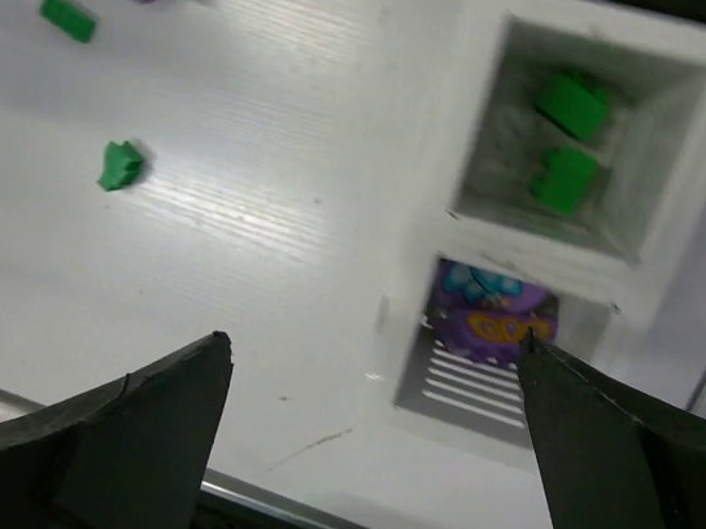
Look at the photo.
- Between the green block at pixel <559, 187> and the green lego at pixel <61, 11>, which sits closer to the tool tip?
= green block
